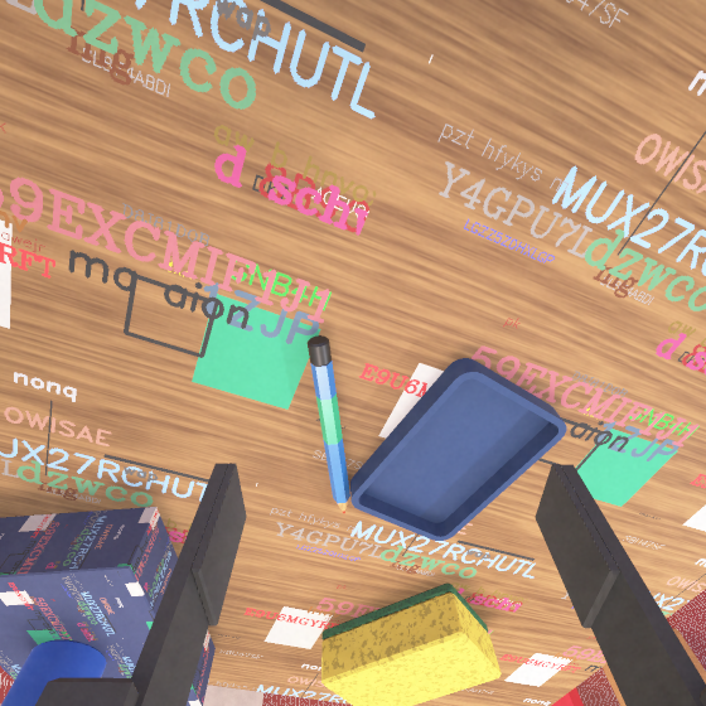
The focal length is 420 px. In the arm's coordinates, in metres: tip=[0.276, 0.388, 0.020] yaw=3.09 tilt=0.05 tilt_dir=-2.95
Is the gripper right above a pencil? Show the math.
Pencil: at (329, 417)
Going straight down, the gripper lands at: (367, 336)
Error right in the image ~ -0.019 m
Error up in the image ~ -0.041 m
Image right, in the arm's axes = (cos(yaw), sin(yaw)) = (cos(3.09), sin(3.09)) = (-0.999, 0.052)
Image up, in the arm's axes = (-sin(yaw), cos(yaw)) = (-0.052, -0.999)
Move = error right * image right + error up * image up = -0.019 * (-0.999, 0.052) + (-0.041) * (-0.052, -0.999) = (0.021, 0.040) m
New position = tip + move = (0.276, 0.388) + (0.021, 0.040) = (0.297, 0.428) m
Length of the move = sqrt(0.021**2 + 0.040**2) = 0.045 m
Lined up (within 0.02 m)? 0.045 >= 0.02, so no
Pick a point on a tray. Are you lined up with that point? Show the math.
Tray: at (455, 451)
Going straight down, the gripper lands at: (367, 336)
Error right in the image ~ 0.051 m
Error up in the image ~ -0.072 m
Image right, in the arm's axes = (cos(yaw), sin(yaw)) = (cos(3.09), sin(3.09)) = (-0.999, 0.052)
Image up, in the arm's axes = (-sin(yaw), cos(yaw)) = (-0.052, -0.999)
Move = error right * image right + error up * image up = 0.051 * (-0.999, 0.052) + (-0.072) * (-0.052, -0.999) = (-0.047, 0.075) m
New position = tip + move = (0.276, 0.388) + (-0.047, 0.075) = (0.229, 0.463) m
Length of the move = sqrt((-0.047)**2 + 0.075**2) = 0.089 m
Lined up (within 0.02 m)? 0.089 >= 0.02, so no
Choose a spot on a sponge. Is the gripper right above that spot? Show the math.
Sponge: at (409, 651)
Going straight down, the gripper lands at: (367, 336)
Error right in the image ~ 0.029 m
Error up in the image ~ -0.219 m
Image right, in the arm's axes = (cos(yaw), sin(yaw)) = (cos(3.09), sin(3.09)) = (-0.999, 0.052)
Image up, in the arm's axes = (-sin(yaw), cos(yaw)) = (-0.052, -0.999)
Move = error right * image right + error up * image up = 0.029 * (-0.999, 0.052) + (-0.219) * (-0.052, -0.999) = (-0.018, 0.220) m
New position = tip + move = (0.276, 0.388) + (-0.018, 0.220) = (0.258, 0.608) m
Length of the move = sqrt((-0.018)**2 + 0.220**2) = 0.221 m
Lined up (within 0.02 m)? 0.221 >= 0.02, so no
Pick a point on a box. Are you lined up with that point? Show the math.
Box: at (87, 586)
Going straight down, the gripper lands at: (367, 336)
Error right in the image ~ -0.149 m
Error up in the image ~ -0.126 m
Image right, in the arm's axes = (cos(yaw), sin(yaw)) = (cos(3.09), sin(3.09)) = (-0.999, 0.052)
Image up, in the arm's axes = (-sin(yaw), cos(yaw)) = (-0.052, -0.999)
Move = error right * image right + error up * image up = -0.149 * (-0.999, 0.052) + (-0.126) * (-0.052, -0.999) = (0.155, 0.118) m
New position = tip + move = (0.276, 0.388) + (0.155, 0.118) = (0.431, 0.506) m
Length of the move = sqrt(0.155**2 + 0.118**2) = 0.195 m
Lined up (within 0.02 m)? 0.195 >= 0.02, so no
